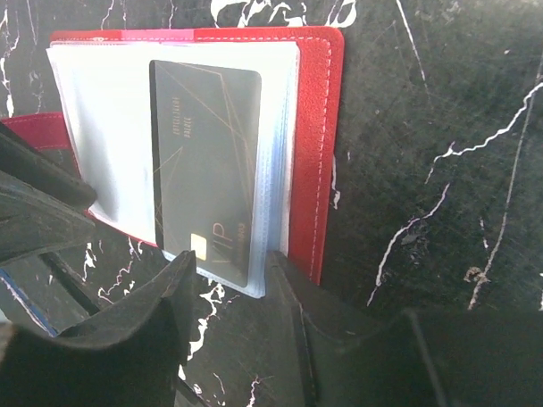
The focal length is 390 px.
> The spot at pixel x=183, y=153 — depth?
16.3 centimeters.
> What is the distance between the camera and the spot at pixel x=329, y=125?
13.2 centimeters.
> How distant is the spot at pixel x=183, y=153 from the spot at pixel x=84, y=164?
8.2 centimeters.
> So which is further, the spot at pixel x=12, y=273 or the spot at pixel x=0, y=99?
The spot at pixel x=12, y=273.
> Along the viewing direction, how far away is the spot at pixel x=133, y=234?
20.4 centimeters.
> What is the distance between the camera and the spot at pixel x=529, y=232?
11.4 centimeters.
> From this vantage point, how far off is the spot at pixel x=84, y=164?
20.9 centimeters.
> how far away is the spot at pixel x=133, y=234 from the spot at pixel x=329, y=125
12.6 centimeters.
